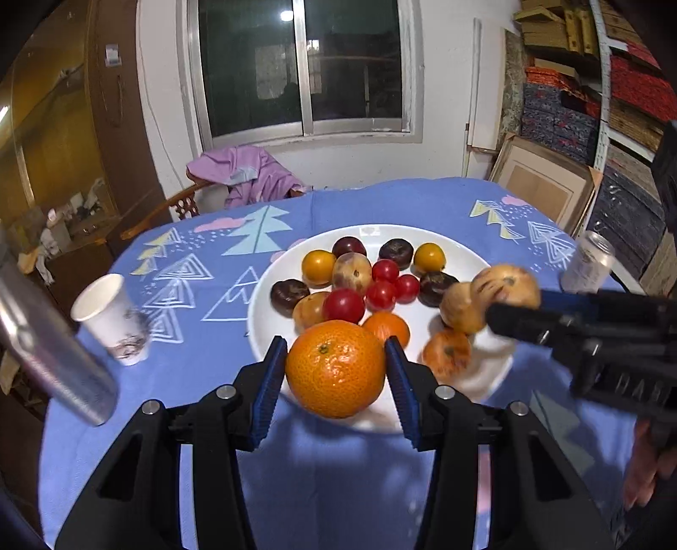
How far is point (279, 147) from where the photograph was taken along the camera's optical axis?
1157 mm

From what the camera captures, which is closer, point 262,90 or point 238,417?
point 238,417

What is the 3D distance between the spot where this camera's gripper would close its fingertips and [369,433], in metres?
0.096

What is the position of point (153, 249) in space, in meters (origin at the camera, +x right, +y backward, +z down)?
(-0.325, -0.386, -0.052)

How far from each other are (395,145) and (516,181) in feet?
2.250

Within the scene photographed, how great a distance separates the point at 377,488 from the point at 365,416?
59 millimetres

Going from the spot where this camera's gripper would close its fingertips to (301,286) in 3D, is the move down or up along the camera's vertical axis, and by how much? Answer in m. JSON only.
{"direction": "up", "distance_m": 0.027}

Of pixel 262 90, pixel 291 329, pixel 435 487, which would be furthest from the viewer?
pixel 262 90

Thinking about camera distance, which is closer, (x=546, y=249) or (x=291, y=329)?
(x=291, y=329)

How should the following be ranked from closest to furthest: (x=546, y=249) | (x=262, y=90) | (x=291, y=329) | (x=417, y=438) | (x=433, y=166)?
(x=417, y=438) → (x=291, y=329) → (x=546, y=249) → (x=262, y=90) → (x=433, y=166)

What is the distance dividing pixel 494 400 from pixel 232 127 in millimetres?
1483

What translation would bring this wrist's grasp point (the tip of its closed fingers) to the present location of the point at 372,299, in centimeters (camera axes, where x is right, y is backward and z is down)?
(3.6, -11.7, -1.5)

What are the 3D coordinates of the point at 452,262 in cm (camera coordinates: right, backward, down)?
(14.2, -29.0, -2.0)

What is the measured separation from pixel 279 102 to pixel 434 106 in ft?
2.643

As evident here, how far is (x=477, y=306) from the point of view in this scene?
14.5 cm

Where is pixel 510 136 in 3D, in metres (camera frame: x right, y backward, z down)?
(0.992, -1.062, -0.803)

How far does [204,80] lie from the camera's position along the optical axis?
919 mm

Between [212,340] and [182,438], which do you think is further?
[212,340]

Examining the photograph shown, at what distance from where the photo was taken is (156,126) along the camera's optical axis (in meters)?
0.885

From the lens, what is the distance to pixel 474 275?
267 mm

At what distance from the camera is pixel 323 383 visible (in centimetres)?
9.9

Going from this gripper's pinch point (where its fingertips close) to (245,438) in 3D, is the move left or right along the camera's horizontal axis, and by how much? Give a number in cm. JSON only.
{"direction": "left", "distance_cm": 2.5}

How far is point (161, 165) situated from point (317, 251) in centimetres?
126.0

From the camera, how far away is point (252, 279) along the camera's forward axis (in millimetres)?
315

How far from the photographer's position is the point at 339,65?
994 millimetres

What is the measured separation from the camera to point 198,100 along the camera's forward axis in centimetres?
96.4

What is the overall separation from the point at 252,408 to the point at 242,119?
144.0 centimetres
